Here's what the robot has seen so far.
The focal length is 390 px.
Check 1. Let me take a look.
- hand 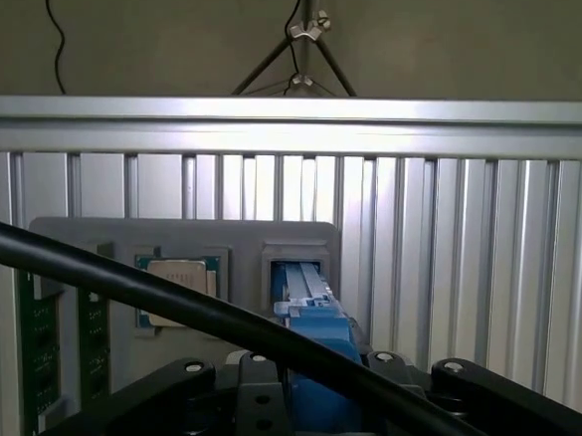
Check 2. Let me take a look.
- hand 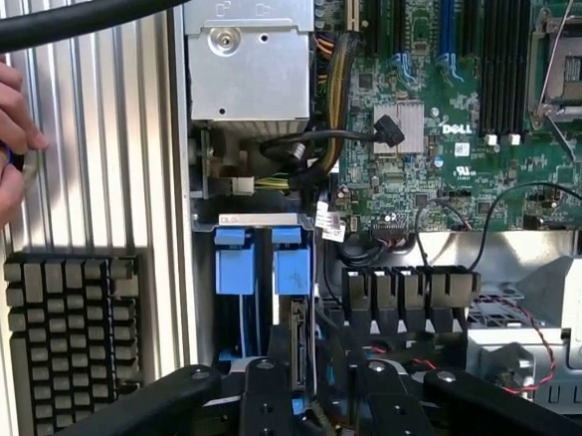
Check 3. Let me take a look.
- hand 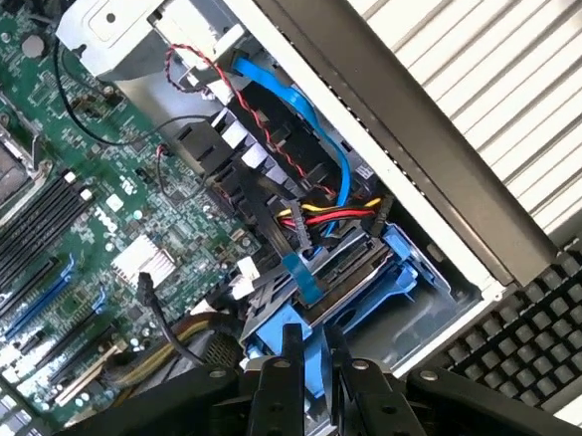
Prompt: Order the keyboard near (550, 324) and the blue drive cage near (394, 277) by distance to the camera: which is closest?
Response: the blue drive cage

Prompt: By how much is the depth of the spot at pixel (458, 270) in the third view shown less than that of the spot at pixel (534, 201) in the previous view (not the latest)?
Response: 144 millimetres

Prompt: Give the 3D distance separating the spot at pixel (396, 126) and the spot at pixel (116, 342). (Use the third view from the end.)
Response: around 239 millimetres

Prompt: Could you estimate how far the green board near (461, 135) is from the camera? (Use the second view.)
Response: around 359 millimetres

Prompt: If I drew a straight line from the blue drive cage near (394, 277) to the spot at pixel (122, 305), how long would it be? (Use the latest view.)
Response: around 261 millimetres

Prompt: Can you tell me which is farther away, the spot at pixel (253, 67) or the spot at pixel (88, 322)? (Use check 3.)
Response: the spot at pixel (88, 322)

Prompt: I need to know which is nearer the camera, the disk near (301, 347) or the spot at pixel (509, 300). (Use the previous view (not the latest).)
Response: the disk near (301, 347)

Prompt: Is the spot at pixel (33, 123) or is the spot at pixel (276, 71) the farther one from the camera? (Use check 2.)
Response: the spot at pixel (33, 123)

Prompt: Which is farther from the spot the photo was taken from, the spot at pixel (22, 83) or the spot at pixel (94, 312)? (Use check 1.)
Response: the spot at pixel (22, 83)

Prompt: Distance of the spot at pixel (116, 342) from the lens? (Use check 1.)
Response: around 261 millimetres

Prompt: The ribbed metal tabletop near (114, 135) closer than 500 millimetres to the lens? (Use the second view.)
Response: yes

